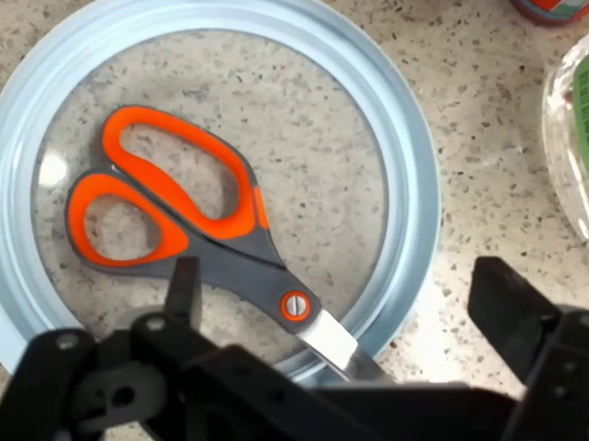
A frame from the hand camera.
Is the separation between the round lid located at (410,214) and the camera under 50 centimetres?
yes
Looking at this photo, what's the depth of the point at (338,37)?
22.7 centimetres
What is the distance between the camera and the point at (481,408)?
9.4 centimetres
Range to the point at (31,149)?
20.5 centimetres
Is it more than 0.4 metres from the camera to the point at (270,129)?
no
